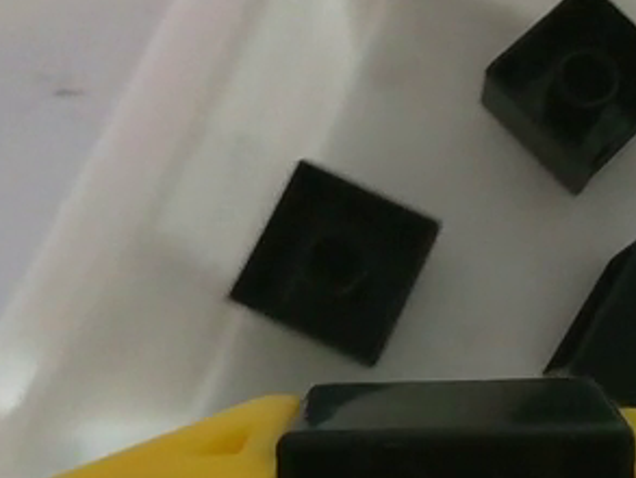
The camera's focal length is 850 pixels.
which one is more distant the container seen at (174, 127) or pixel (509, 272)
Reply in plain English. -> Comparing pixel (509, 272) and the container seen at (174, 127), the more distant object is pixel (509, 272).
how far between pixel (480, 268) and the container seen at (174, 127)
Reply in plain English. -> The Euclidean distance from pixel (480, 268) to the container seen at (174, 127) measures 3.5 in.
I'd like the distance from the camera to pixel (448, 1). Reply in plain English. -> The estimated depth of pixel (448, 1) from the camera is 7.9 in.
